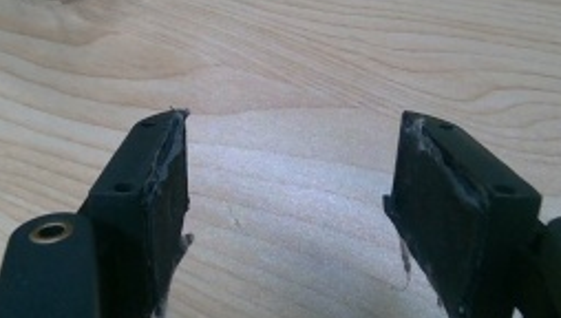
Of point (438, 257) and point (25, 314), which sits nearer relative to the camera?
point (25, 314)

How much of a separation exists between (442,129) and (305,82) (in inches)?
3.25

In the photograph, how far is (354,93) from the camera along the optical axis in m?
0.17

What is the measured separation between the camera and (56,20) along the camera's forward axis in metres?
0.21

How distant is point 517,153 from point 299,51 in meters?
0.08

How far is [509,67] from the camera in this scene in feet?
0.54

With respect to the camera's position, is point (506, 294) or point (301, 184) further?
point (301, 184)

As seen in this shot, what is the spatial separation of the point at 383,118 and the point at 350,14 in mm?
52

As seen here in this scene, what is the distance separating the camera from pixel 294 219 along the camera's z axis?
0.14 meters

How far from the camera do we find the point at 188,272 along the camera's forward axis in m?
0.14

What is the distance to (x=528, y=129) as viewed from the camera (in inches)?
5.95

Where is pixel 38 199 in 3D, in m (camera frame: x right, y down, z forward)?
(-0.082, 0.014, 0.158)

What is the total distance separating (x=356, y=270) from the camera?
13.4 centimetres

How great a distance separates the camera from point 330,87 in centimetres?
16.9

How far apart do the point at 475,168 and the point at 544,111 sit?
9.0 cm

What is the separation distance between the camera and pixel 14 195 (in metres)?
0.16

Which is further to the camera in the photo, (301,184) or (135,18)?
(135,18)

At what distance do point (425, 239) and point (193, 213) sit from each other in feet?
0.26

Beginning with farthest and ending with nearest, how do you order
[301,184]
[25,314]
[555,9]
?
[555,9] → [301,184] → [25,314]

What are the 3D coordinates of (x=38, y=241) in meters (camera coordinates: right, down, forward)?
(-0.034, 0.012, 0.067)

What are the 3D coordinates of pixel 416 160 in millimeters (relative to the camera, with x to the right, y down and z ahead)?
(27, 0, 97)

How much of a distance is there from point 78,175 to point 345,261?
0.09 metres

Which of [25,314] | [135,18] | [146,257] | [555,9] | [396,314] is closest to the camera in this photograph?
[25,314]
